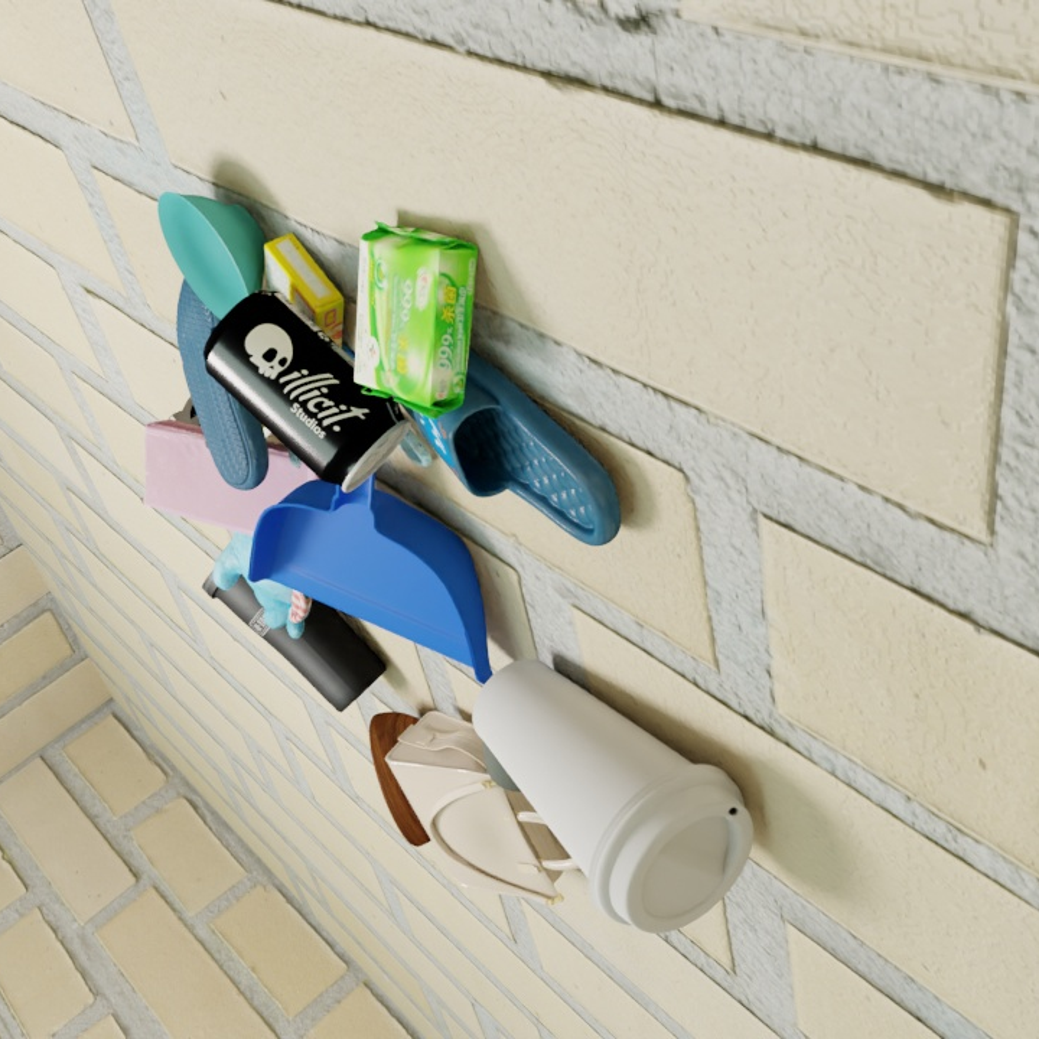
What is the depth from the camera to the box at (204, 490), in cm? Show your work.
Opposite edges: (148, 424), (315, 478)
Real span across the view ≈ 16.7 cm
Span in the image = √((315 - 148)² + (478 - 424)²) = 176 px
Focal length ≈ 1320 px
Depth = focal length · real span / span in the image = 1320 · 16.7 / 176 = 125.2 cm
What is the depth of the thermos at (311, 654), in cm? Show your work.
Opposite edges: (206, 578), (349, 705)
Real span across the view ≈ 21.2 cm
Span in the image = √((349 - 206)² + (705 - 578)²) = 191 px
Depth = focal length · real span / span in the image = 1320 · 21.2 / 191 = 146.5 cm
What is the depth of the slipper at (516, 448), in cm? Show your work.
Opposite edges: (460, 404), (610, 541)
Real span across the view ≈ 13.5 cm
Span in the image = √((610 - 460)² + (541 - 404)²) = 203 px
Depth = focal length · real span / span in the image = 1320 · 13.5 / 203 = 87.8 cm
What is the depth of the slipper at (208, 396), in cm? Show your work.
Opposite edges: (180, 291), (258, 484)
Real span across the view ≈ 18.2 cm
Span in the image = √((258 - 180)² + (484 - 291)²) = 208 px
Depth = focal length · real span / span in the image = 1320 · 18.2 / 208 = 115.5 cm
